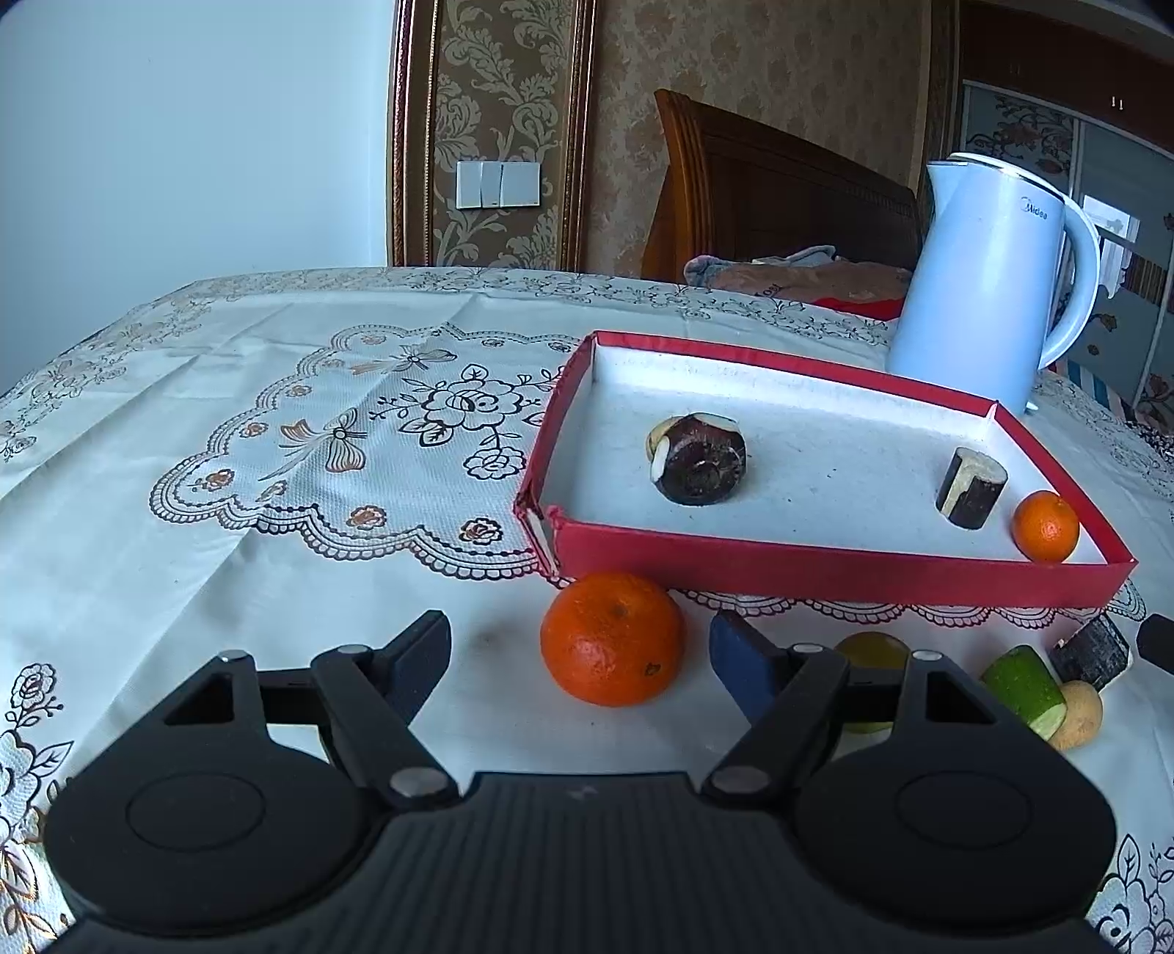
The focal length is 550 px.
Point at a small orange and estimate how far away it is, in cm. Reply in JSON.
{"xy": [613, 630], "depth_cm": 15.2}
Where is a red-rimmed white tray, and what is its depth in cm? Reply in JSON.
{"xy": [829, 514], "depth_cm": 25.3}
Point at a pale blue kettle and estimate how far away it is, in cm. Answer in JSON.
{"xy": [976, 316], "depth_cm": 35.7}
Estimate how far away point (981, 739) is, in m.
0.06
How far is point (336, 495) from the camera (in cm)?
23.8
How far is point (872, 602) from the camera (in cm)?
20.3
